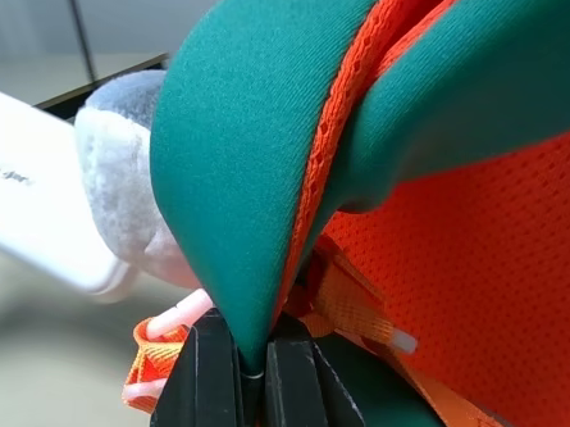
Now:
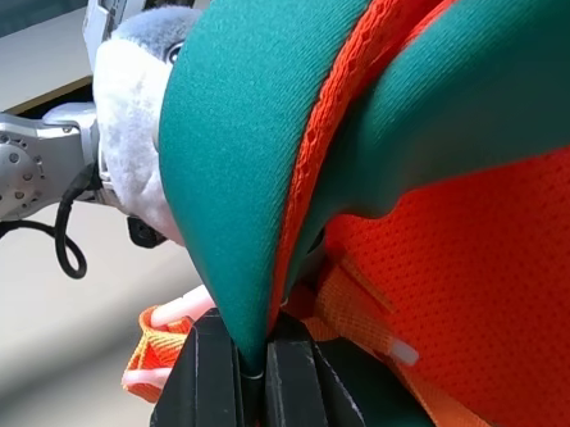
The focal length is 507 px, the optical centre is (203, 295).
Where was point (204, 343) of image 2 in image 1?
on the gripper
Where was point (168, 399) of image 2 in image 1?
on the gripper
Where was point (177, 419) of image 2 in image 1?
on the gripper
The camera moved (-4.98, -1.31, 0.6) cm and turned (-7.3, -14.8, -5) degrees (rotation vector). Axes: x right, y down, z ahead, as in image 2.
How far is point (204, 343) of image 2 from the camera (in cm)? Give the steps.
In image 1: it moves with the camera, so can't triangulate
Depth by eye ≈ 10.2 cm
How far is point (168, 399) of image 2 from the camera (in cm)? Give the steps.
In image 1: it moves with the camera, so can't triangulate
Depth by eye ≈ 9.0 cm
